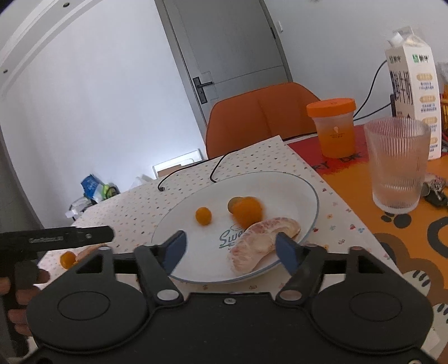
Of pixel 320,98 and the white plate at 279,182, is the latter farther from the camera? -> nope
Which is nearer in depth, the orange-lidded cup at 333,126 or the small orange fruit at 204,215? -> the small orange fruit
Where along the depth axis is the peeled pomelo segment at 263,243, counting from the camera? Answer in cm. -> approx. 20.2 cm
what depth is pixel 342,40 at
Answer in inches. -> approx. 27.0 in
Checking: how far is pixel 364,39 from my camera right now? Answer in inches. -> approx. 21.8 in
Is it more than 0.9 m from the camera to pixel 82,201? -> yep
